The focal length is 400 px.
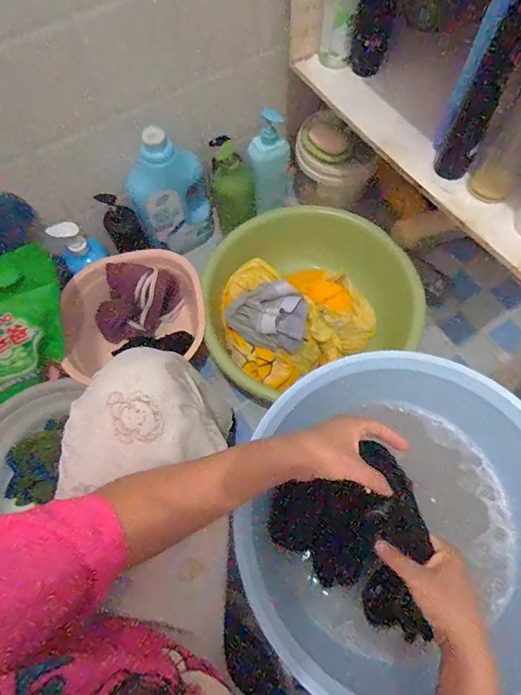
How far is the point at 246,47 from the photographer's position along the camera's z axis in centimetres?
71.7

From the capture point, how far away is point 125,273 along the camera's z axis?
0.807m

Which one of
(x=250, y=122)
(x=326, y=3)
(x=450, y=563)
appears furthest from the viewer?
(x=250, y=122)

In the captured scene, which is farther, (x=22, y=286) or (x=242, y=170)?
(x=242, y=170)

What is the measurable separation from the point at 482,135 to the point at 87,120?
1.892 ft

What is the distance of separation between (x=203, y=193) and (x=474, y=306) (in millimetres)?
630

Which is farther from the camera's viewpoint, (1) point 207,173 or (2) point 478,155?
(1) point 207,173

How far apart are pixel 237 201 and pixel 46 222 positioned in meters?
0.396

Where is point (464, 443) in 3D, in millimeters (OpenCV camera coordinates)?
(283, 133, 556)

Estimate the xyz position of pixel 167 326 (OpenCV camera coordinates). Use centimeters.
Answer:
(-19.2, -4.4, 82.6)

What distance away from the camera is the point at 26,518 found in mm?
303

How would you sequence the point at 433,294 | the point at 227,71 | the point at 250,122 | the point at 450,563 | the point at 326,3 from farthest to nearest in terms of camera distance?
the point at 433,294
the point at 250,122
the point at 227,71
the point at 326,3
the point at 450,563

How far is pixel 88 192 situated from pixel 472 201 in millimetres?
635

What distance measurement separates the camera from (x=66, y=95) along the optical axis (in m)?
0.573

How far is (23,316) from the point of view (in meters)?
0.649

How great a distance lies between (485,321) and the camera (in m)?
0.863

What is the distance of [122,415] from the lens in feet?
1.225

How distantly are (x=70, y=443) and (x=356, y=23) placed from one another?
0.727 meters

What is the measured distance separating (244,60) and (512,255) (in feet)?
1.898

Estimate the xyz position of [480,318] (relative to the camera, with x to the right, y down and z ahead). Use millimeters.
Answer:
(475, -62, 865)

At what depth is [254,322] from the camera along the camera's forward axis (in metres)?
0.729

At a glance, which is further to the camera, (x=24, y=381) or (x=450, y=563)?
(x=24, y=381)

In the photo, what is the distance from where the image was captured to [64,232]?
28.79 inches
